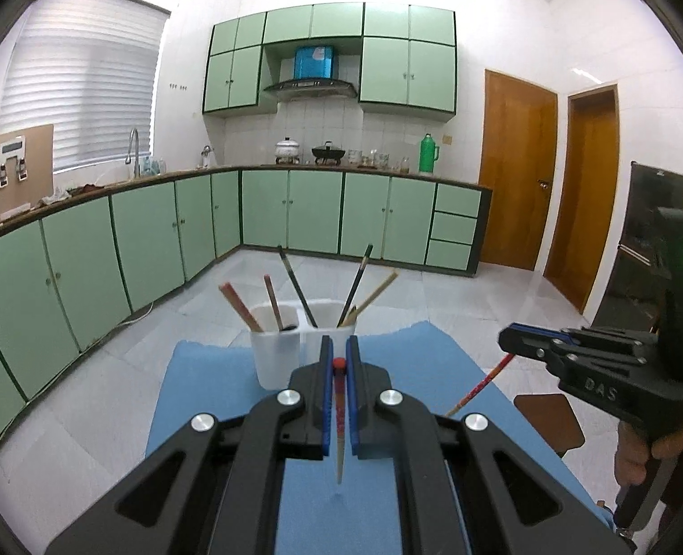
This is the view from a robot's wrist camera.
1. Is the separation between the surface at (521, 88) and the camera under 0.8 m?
no
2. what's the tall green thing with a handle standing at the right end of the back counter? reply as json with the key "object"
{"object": "thermos flask"}
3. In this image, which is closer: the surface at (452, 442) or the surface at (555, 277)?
the surface at (452, 442)
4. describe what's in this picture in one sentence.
a black gripper holds a thin stick over a blue-covered table with a white container of sticks on it, while a hand works a second gripper on the right, in a kitchen with green cabinets and wooden doors.
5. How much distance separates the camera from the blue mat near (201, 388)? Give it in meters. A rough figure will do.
0.4 m
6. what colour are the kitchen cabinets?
light green
